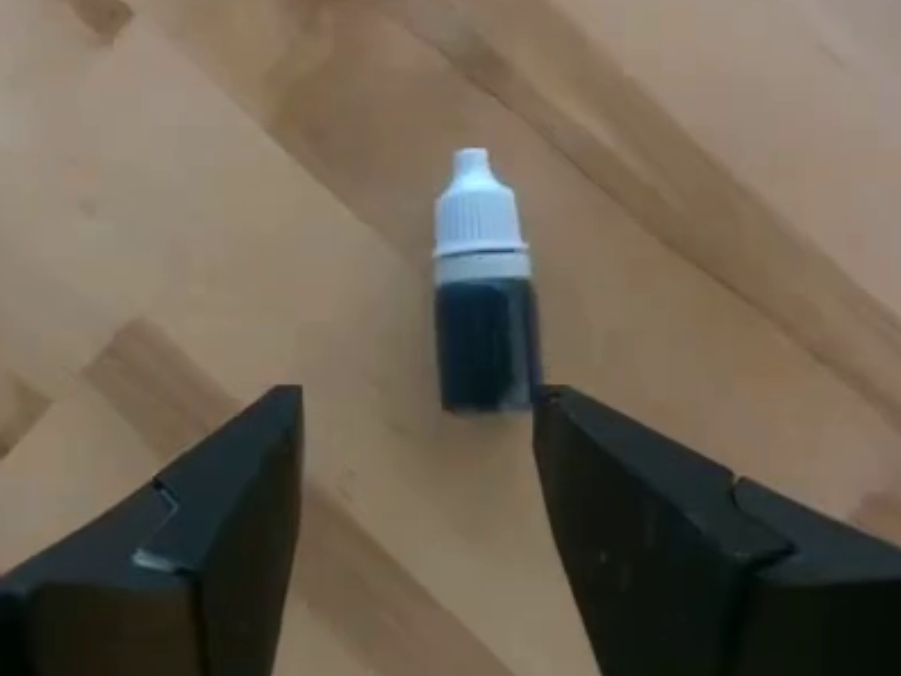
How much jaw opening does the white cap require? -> 1.4cm
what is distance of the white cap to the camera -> 13.6cm
